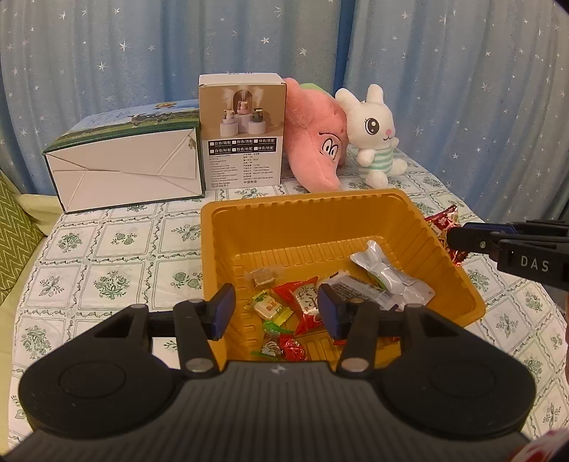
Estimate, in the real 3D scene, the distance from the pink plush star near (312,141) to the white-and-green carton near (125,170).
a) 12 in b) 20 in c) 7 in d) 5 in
a
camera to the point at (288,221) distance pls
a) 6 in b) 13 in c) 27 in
b
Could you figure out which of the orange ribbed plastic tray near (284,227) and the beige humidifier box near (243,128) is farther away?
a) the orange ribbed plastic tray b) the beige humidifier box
b
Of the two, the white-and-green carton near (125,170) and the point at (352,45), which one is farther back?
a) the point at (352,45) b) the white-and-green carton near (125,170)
a
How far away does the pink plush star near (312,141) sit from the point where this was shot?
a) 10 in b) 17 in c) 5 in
b
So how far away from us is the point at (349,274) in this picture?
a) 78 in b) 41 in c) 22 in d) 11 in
d
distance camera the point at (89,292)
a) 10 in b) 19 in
a
